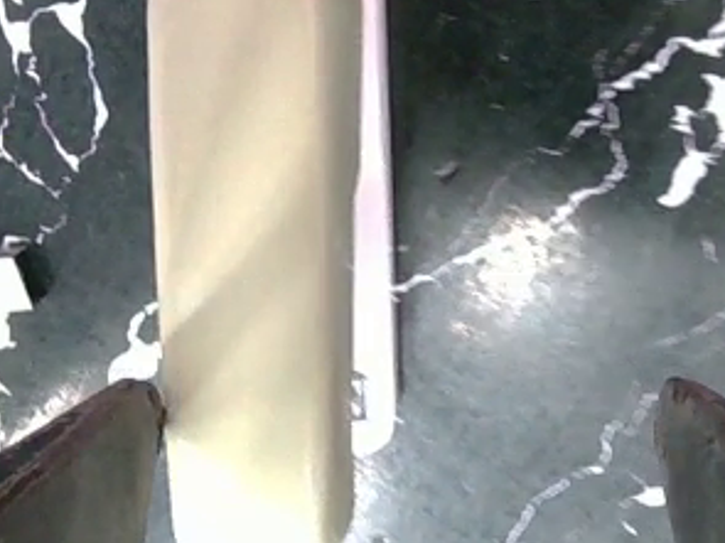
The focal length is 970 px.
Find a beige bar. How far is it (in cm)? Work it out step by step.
Position in the image: (256, 20)
Edges: (156, 254), (350, 254)
Apparent size = 350 − 156 = 194 px
Real size ≈ 2.9 cm
Distance from the camera = focal length × real size / apparent size = 970 × 2.9 / 194 = 14.5 cm
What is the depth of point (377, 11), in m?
0.17
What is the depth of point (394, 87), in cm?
17.5
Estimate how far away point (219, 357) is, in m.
0.15
